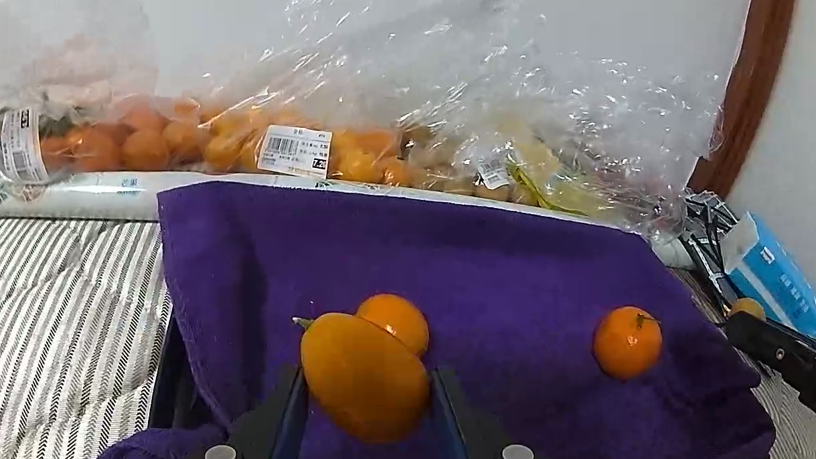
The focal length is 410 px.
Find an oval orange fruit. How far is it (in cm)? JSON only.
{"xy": [365, 377], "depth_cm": 10.7}
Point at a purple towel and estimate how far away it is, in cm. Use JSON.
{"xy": [509, 263], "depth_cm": 27.3}
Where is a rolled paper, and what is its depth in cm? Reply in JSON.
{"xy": [60, 197], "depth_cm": 22.1}
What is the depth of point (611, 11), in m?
0.34
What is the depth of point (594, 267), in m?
0.28
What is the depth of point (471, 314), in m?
0.23
